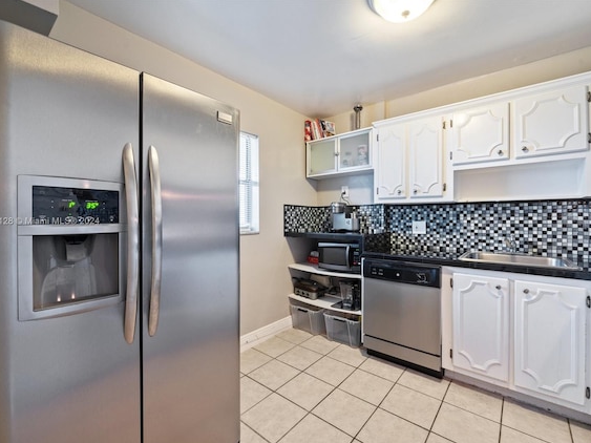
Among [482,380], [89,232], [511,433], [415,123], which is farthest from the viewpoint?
[415,123]

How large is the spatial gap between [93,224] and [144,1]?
1403 millimetres

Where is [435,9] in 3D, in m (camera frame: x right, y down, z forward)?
(0.81, -1.23, 1.56)

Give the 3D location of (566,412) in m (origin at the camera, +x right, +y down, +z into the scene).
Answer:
(1.67, 1.18, 1.63)

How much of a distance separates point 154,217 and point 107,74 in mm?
522

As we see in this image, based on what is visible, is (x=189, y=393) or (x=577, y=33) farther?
(x=577, y=33)

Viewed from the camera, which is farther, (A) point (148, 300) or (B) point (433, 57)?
(B) point (433, 57)

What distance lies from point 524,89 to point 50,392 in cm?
298

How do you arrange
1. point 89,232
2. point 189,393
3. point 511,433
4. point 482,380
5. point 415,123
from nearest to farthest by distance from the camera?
point 89,232, point 189,393, point 511,433, point 482,380, point 415,123

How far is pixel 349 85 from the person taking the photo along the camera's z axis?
2.50 m

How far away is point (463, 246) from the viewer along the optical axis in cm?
238

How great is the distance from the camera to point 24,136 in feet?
2.65

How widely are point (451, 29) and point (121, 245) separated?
223cm

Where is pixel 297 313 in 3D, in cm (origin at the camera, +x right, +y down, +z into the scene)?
(3, 102, 300)

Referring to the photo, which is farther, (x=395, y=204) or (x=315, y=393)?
(x=395, y=204)

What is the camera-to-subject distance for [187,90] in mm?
1186

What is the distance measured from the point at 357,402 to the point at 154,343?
4.62ft

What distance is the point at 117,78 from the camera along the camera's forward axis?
99 centimetres

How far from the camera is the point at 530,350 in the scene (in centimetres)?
169

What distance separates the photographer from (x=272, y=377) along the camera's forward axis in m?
2.10

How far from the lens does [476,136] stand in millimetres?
2076

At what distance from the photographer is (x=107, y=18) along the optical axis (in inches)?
67.2

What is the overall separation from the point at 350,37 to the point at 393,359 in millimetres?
2479
